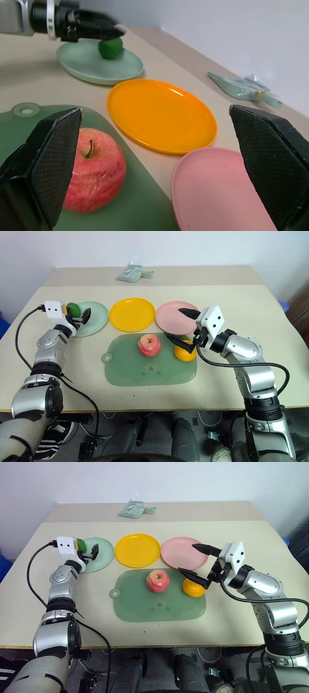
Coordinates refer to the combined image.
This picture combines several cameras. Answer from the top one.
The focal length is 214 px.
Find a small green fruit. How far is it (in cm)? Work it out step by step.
Pixel: (110, 47)
Opposite edges: (98, 51), (123, 47)
Apparent span = sqrt((123 - 98)^2 + (51 - 47)^2) = 25 px
True span: about 5.8 cm
Depth = focal length * true span / apparent span = 214 * 5.8 / 25 = 49.6 cm
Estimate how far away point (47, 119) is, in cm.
7.7
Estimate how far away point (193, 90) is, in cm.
51.6
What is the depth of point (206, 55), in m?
0.75
